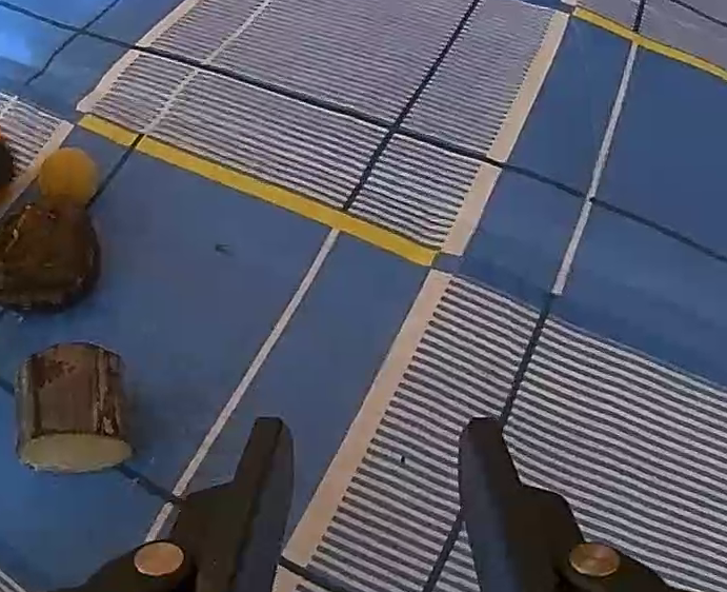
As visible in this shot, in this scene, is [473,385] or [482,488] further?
[473,385]

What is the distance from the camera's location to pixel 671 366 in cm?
19.5

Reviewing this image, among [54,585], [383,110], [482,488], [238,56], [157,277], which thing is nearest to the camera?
[482,488]

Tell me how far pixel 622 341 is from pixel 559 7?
17.4 centimetres

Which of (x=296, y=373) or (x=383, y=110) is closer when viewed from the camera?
(x=296, y=373)

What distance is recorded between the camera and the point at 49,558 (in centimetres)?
17.0

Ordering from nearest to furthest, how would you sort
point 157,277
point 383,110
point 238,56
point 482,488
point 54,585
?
point 482,488 → point 54,585 → point 157,277 → point 383,110 → point 238,56

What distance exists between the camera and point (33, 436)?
0.158 metres

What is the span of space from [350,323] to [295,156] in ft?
0.241

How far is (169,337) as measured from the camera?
20.8 cm

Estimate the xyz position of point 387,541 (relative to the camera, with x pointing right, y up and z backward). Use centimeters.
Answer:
(0.7, -6.9, -17.3)

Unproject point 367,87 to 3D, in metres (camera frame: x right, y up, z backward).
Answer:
(0.002, 0.086, -0.258)

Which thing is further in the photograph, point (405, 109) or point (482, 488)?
point (405, 109)

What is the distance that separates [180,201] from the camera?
0.234 meters

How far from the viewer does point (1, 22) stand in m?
0.292

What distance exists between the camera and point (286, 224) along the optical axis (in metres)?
0.227

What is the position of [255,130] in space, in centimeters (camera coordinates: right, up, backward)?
(-4.3, 6.5, -24.8)

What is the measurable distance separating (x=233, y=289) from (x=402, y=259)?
0.058 meters

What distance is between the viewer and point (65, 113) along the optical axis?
25.9 cm

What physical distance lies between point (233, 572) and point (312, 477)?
0.109 metres

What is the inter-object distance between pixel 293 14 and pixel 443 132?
0.103 meters

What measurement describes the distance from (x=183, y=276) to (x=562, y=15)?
211 mm

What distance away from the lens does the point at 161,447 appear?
0.620 ft
